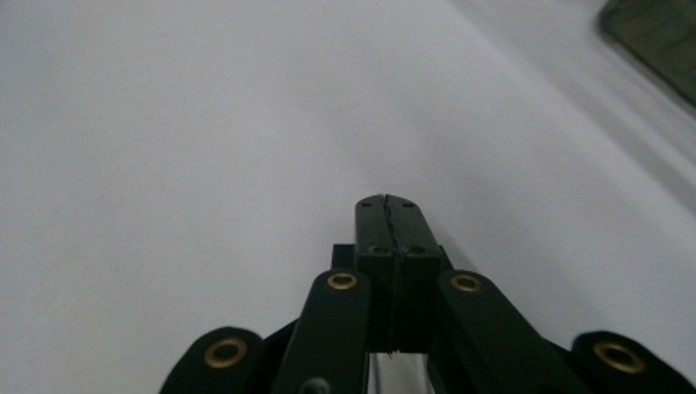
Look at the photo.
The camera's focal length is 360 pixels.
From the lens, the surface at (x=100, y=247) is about 0.128 m away.
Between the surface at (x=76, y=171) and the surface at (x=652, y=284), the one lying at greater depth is the surface at (x=76, y=171).
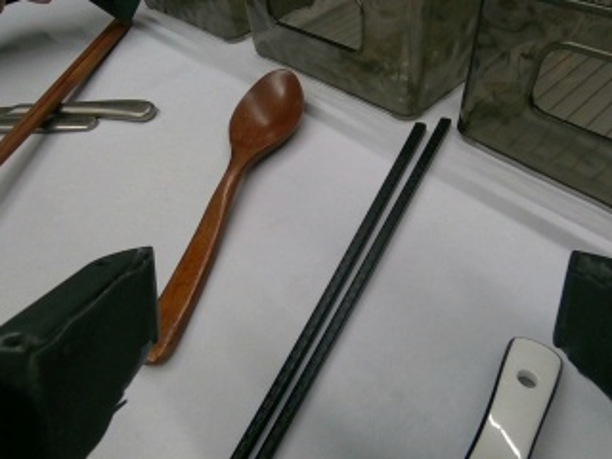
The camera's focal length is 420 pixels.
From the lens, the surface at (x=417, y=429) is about 0.134 m away.
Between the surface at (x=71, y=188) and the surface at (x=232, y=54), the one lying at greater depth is the surface at (x=232, y=54).
